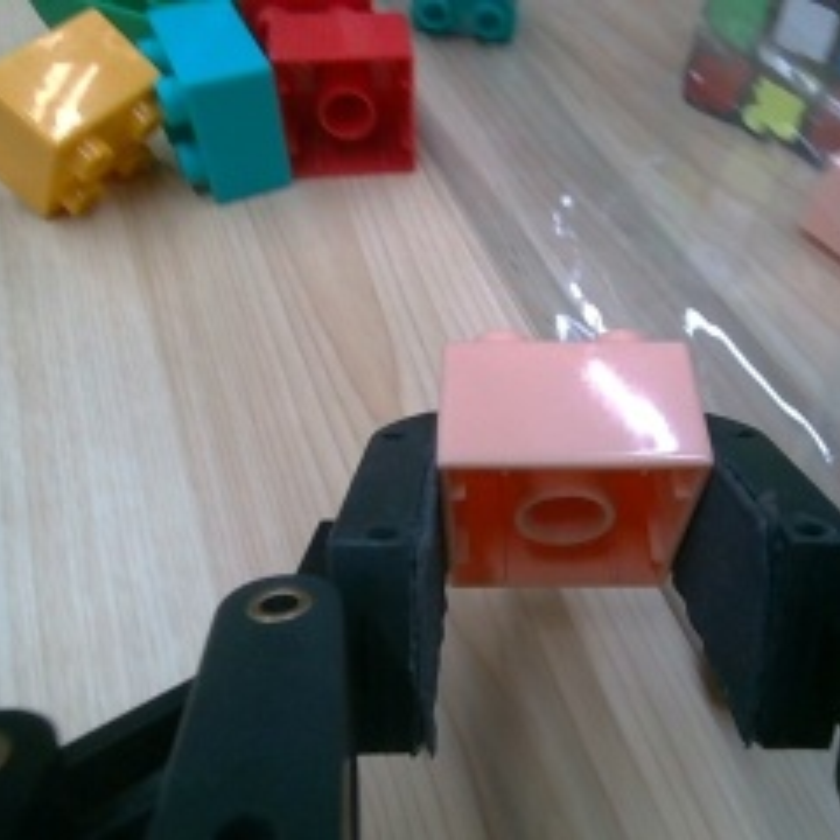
- width of the pink brick at (572, 463) in scene (centimetres): 3.0
- the pink brick at (572, 463) depth (from camera) (centimetres): 8.3
